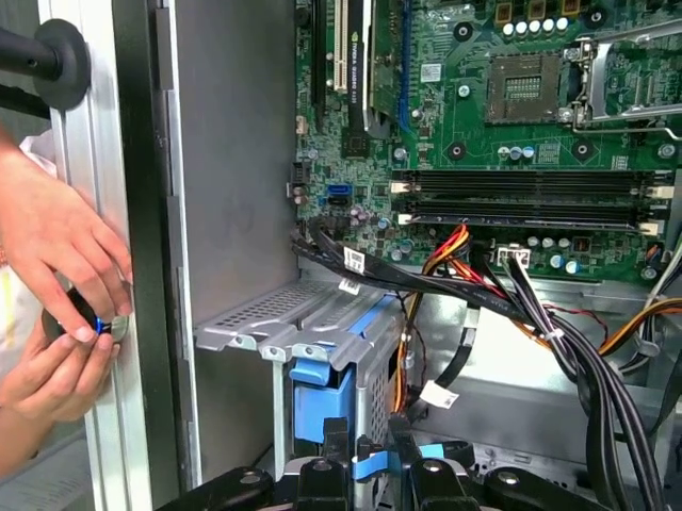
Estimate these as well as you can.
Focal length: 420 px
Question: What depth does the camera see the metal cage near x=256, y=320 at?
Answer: 23.6 centimetres

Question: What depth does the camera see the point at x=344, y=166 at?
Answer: 30.8 centimetres

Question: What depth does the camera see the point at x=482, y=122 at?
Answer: 27.0 centimetres

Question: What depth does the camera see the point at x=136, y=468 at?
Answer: 47.4 centimetres

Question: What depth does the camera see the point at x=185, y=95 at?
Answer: 20.8 centimetres

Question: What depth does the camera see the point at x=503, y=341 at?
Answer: 30.6 centimetres

